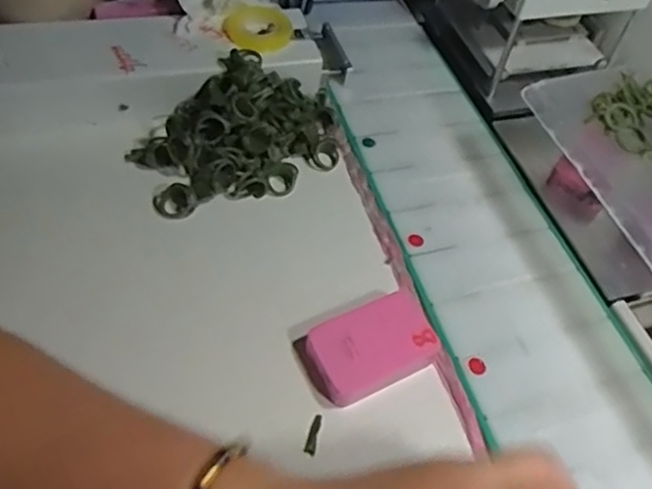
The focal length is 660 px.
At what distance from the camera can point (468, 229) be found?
1.517 ft

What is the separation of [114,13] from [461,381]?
0.374 metres

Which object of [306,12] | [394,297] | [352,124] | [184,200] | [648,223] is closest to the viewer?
[648,223]

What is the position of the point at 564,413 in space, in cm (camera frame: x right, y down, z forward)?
(13.8, 9.5, 38.9)

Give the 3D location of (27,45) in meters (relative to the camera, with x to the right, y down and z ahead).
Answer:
(-0.210, -0.141, 0.458)

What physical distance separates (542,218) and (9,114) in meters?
0.385

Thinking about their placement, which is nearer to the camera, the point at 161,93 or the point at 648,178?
the point at 648,178

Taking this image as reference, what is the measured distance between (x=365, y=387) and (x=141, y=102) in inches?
10.41

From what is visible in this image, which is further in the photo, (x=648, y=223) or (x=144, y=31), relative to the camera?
(x=144, y=31)

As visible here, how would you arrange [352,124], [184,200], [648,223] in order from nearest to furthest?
[648,223], [184,200], [352,124]

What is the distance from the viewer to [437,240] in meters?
0.455

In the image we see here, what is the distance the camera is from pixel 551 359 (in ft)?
1.338

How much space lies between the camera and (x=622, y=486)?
368 millimetres

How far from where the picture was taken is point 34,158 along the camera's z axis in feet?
1.500

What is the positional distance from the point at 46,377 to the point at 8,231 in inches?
6.89

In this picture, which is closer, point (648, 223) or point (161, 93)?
point (648, 223)

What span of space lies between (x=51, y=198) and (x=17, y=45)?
4.50 inches

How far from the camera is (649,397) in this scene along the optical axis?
403 millimetres

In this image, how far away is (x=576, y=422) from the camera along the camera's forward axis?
15.17 inches

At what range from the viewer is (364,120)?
0.520 metres

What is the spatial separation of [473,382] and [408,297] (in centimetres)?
6.3

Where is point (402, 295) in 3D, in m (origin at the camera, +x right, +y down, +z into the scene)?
(0.049, 0.030, 0.418)

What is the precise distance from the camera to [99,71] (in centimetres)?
45.7
